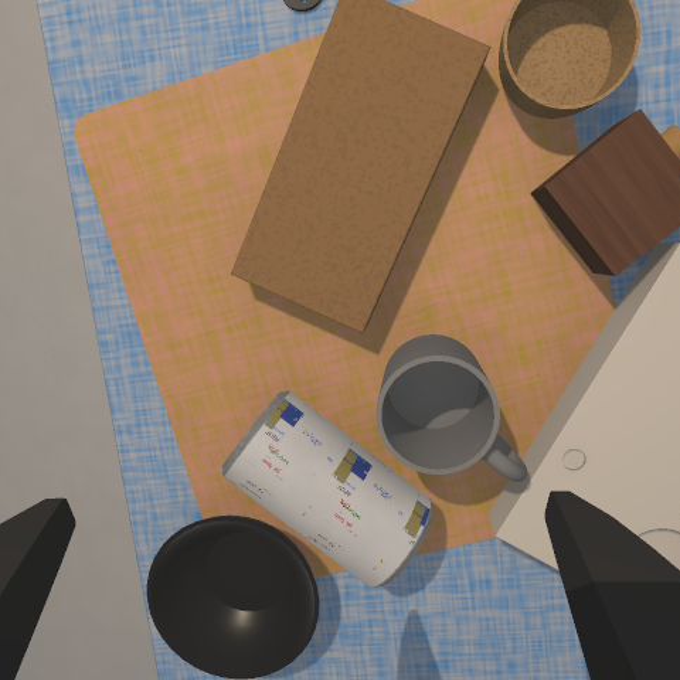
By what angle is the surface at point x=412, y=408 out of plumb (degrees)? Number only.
90
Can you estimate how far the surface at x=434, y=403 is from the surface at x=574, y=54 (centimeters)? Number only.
22.8
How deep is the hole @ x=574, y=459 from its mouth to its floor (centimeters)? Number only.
0.3
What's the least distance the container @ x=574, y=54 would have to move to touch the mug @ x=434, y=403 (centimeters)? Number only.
14.2
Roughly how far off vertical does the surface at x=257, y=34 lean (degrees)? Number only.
90
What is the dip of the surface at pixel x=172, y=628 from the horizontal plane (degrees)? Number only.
67
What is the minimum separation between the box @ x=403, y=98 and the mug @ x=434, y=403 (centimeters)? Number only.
2.5
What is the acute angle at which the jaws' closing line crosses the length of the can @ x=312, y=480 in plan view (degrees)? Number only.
38
